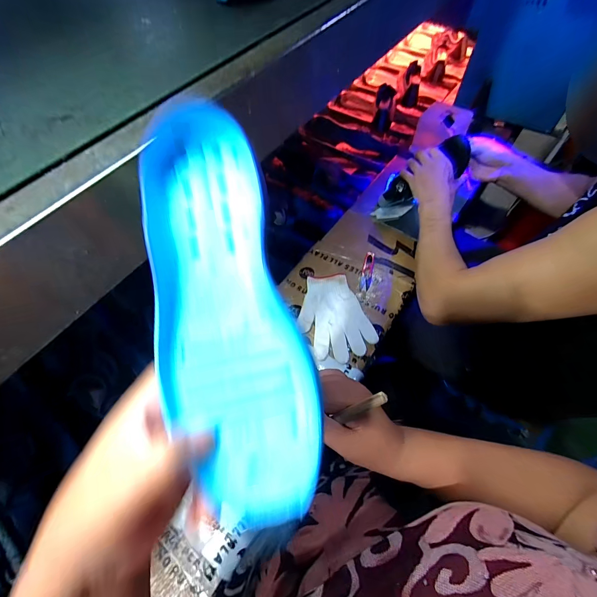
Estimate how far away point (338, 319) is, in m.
0.620
